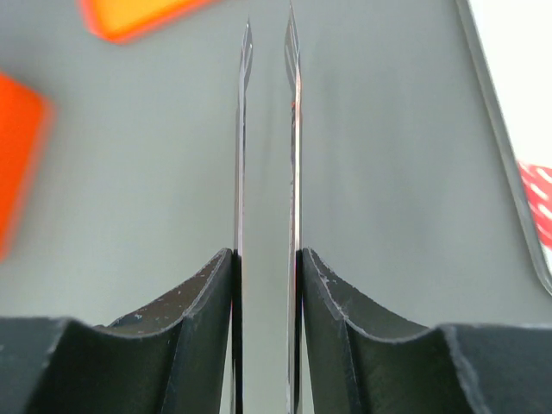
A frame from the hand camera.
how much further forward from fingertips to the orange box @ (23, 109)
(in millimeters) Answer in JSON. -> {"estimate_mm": 201}
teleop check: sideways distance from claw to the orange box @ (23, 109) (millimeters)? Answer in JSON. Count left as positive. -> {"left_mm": 238}
